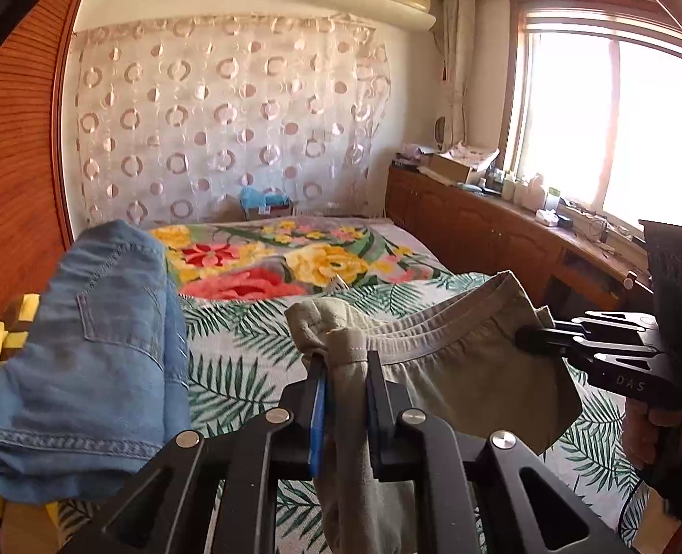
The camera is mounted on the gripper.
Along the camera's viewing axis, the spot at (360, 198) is 2.15 metres out.
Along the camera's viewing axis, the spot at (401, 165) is 2.07 metres out.
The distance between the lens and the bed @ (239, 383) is 0.26 metres.
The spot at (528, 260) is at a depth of 1.22 metres.
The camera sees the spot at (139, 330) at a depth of 0.18 metres.
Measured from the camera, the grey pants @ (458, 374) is 0.14 metres away.
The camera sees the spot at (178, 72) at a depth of 1.26 metres.
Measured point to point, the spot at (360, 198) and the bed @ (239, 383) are 2.03 metres apart.
